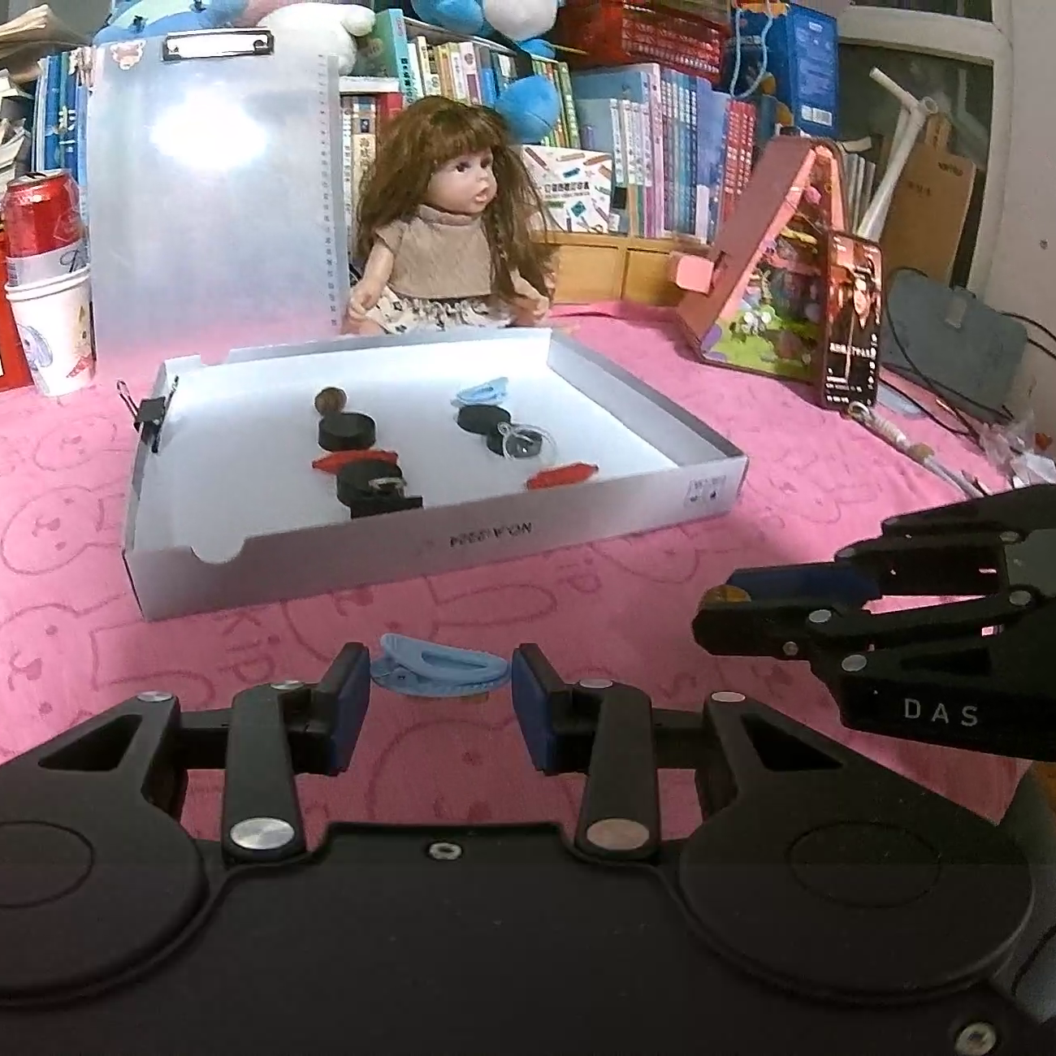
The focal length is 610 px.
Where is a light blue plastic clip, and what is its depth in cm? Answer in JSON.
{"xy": [413, 668], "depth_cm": 15.5}
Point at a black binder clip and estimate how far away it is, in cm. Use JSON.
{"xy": [147, 419], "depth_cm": 29.6}
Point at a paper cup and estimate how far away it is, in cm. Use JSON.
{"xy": [52, 313], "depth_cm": 38.1}
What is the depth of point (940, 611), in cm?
11.7
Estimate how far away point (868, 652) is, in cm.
12.4
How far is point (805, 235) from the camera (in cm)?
45.3
